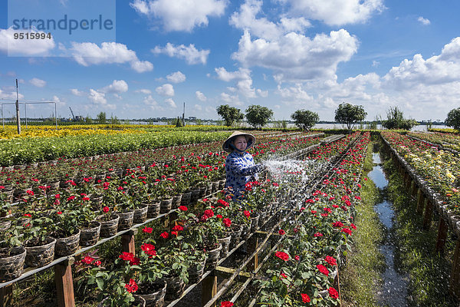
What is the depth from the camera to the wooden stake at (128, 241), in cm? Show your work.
Edge pixels: (128, 229), (128, 252)
Real size across the view ~ 30.4 cm
Apparent size = 252 - 229 = 23 px
Focal length ~ 260 px
Depth = focal length * real size / apparent size = 260 * 30.4 / 23 = 343.7 cm
